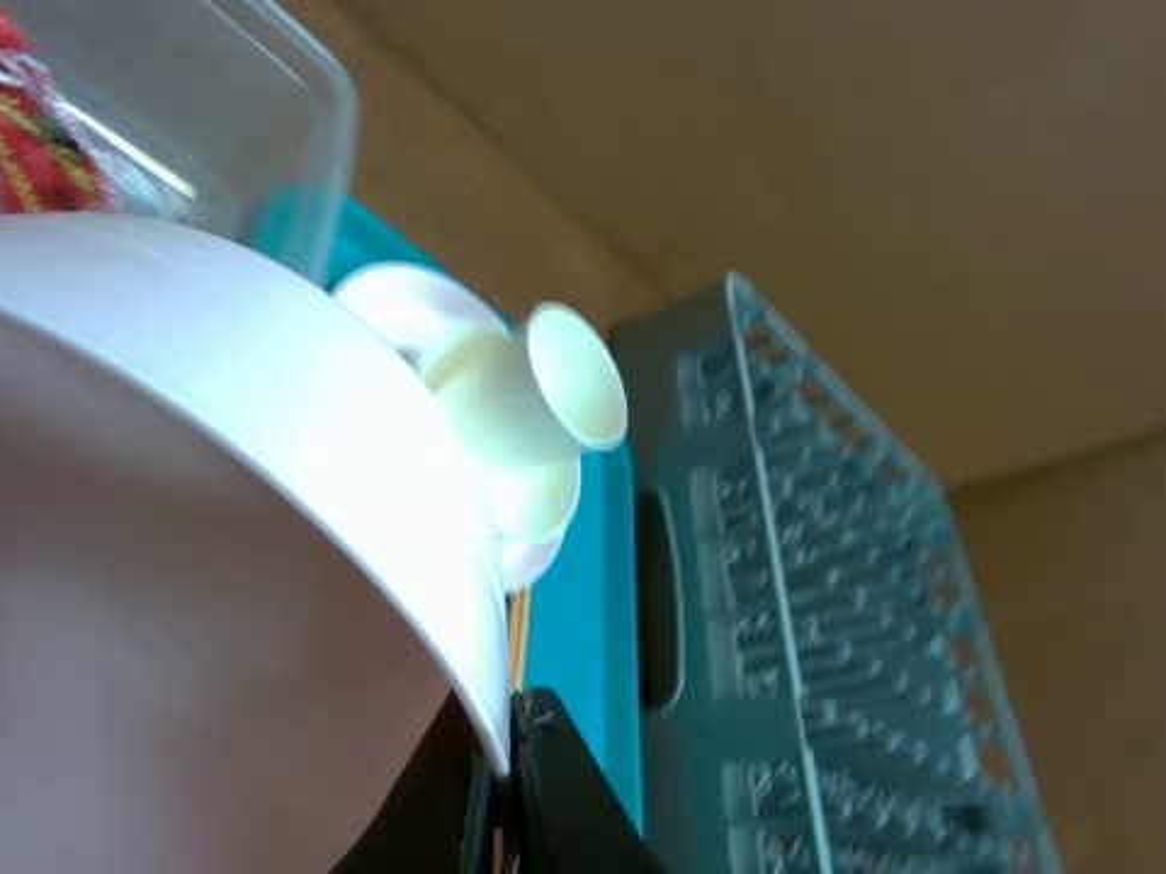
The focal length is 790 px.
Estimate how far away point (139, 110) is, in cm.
33.1
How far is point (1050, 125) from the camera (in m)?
0.59
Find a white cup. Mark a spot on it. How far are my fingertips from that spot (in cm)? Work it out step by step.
Where the fingertips would meet: pixel (497, 718), depth: about 9.5 cm
White cup: pixel (533, 396), depth: about 36.3 cm
Ahead = object depth - fingertip depth = 36.3 - 9.5 = 26.8 cm
Right of the fingertips: about 1.4 cm
Down from the fingertips: about -5.3 cm
Straight-line distance = sqrt(ahead^2 + right^2 + down^2) = sqrt(26.8^2 + 1.4^2 + (-5.3)^2) = 27.4 cm
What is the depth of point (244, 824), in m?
0.14
